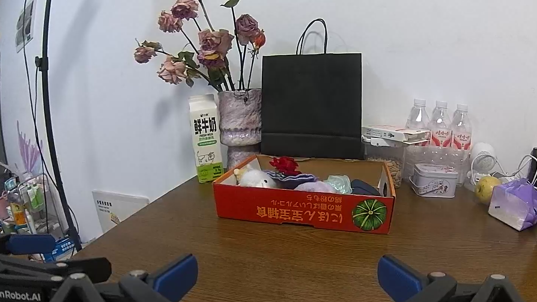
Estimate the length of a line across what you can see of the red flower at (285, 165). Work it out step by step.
Actual span ≈ 5.0 cm
Edge pixels: (272, 165), (298, 165)
Apparent span = 298 − 272 = 26 px
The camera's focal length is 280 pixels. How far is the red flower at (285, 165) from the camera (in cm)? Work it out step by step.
Distance = focal length × actual span / apparent span = 280 × 5.0 / 26 = 53.8 cm
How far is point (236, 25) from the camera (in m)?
0.546
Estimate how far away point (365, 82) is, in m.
0.695
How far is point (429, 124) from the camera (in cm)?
66.4
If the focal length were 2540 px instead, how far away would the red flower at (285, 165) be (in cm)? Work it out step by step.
Distance = focal length × actual span / apparent span = 2540 × 5.0 / 26 = 488.5 cm
